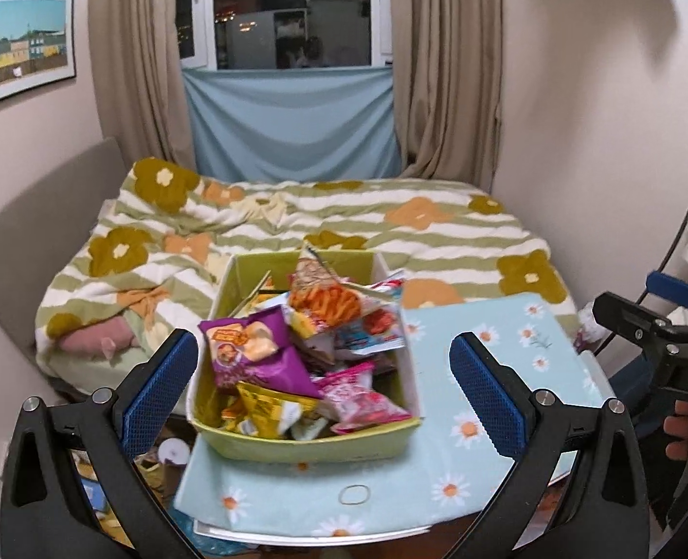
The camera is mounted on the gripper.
Query: At what distance from the camera does the orange-and-white snack bag located at 327,299 appear?
A: 20 cm
B: 31 cm
Result: B
Query: Is it the case that the pink-and-white packet located at 361,397 lies farther from the camera than the blue sheet located at 293,129?
A: No
B: Yes
Result: A
Query: How much distance separates the camera from the purple crisp bag located at 249,353?
A: 29 cm
B: 13 cm
C: 19 cm
Result: A
Query: the spot at pixel 348,126 or the yellow-green cardboard box located at 307,445 nearer to camera
A: the spot at pixel 348,126
B: the yellow-green cardboard box located at 307,445
Result: B
Query: How far away from the viewer does the spot at pixel 399,78 sit?
A: 72 cm
B: 362 cm
C: 211 cm
D: 123 cm
Result: D
